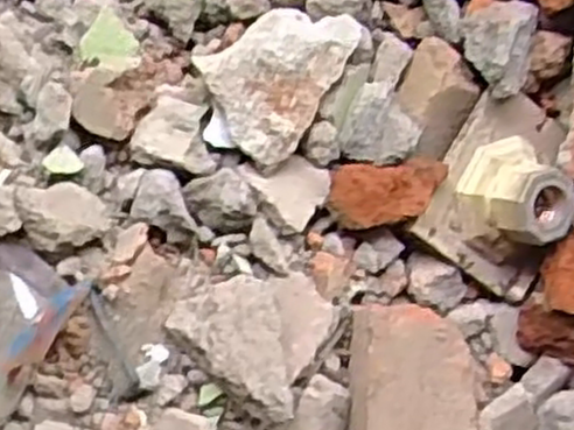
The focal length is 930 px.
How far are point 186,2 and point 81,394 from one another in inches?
10.62

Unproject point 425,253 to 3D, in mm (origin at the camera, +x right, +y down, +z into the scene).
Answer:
(100, 28, 674)

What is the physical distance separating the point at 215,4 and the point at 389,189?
181 millimetres

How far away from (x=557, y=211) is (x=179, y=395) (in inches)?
11.29

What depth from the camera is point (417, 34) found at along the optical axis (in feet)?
2.23

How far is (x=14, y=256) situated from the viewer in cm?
58.0

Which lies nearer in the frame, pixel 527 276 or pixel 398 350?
pixel 398 350

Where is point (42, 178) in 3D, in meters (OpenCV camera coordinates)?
(-0.153, -0.023, 0.601)

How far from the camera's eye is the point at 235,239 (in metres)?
0.64

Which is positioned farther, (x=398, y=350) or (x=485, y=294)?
(x=485, y=294)

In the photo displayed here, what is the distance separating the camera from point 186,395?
0.62 metres

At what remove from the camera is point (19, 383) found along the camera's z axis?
0.61 metres

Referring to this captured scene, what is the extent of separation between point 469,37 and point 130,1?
0.790ft

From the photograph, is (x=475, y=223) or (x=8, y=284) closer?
(x=8, y=284)

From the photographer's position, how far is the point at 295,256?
656 millimetres

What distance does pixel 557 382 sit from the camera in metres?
0.69

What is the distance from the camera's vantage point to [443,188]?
25.86 inches

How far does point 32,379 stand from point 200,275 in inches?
4.91

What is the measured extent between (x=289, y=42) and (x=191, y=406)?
0.833 ft

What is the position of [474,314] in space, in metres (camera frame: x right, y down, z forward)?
(0.140, 0.074, 0.691)

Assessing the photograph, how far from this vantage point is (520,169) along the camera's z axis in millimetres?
651
